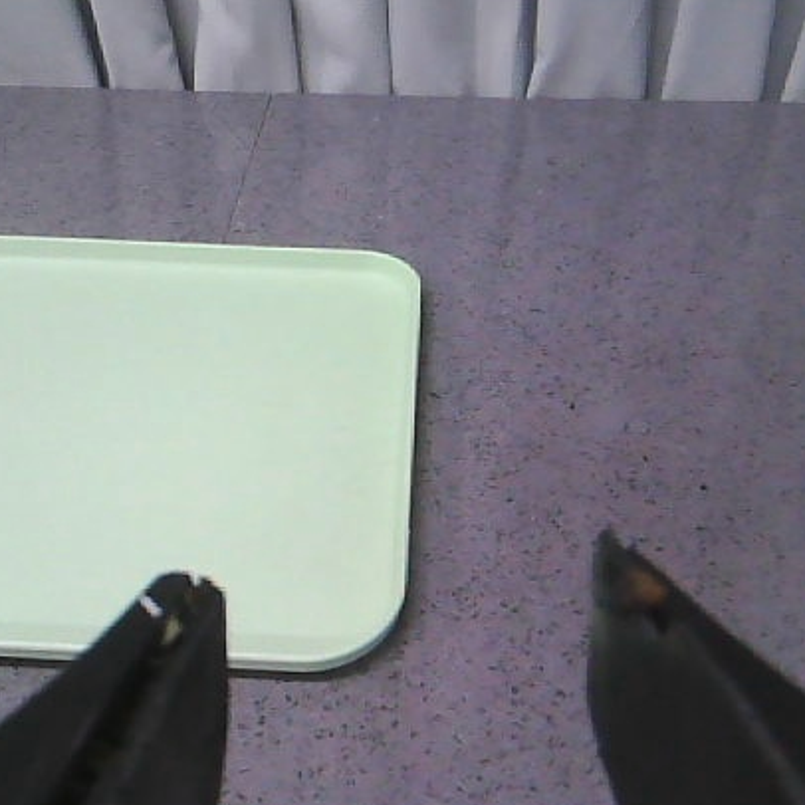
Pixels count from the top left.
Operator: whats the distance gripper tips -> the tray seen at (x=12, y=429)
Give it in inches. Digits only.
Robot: 14.1
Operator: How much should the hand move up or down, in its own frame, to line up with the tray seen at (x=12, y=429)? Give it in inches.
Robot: 4.2 down
